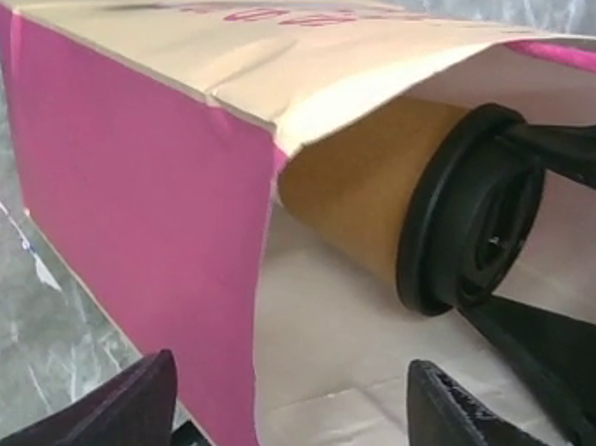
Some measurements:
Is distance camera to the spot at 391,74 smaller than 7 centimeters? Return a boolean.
False
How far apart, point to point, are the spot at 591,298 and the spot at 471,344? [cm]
5.5
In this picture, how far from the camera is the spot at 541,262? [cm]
29.9
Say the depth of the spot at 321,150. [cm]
28.1
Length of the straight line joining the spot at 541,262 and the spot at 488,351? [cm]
4.9
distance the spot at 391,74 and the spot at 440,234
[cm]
11.4
